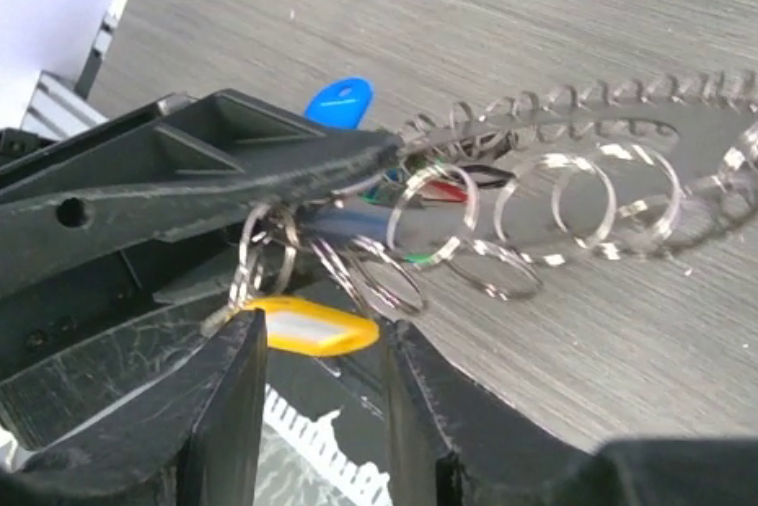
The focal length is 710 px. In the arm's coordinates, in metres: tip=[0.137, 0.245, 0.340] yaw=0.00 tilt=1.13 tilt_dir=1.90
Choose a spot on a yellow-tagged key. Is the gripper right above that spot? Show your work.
Yellow-tagged key: at (312, 330)
Where the gripper would land: (642, 347)
Error right in the picture ≈ -0.019 m
Error up in the picture ≈ 0.002 m
Picture right, in the arm's axes = (cos(yaw), sin(yaw)) = (cos(0.00), sin(0.00)) = (1.000, 0.000)
Picture up, in the arm's axes = (-sin(yaw), cos(yaw)) = (0.000, 1.000)
Move = error right · picture right + error up · picture up = -0.019 · (1.000, 0.000) + 0.002 · (0.000, 1.000) = (-0.019, 0.002) m
Target = tip + move = (0.137, 0.245) + (-0.019, 0.002) = (0.118, 0.247) m
Distance to move = √((-0.019)² + 0.002²) = 0.019 m
Lined up (within 0.02 m)? 0.019 < 0.02, so yes
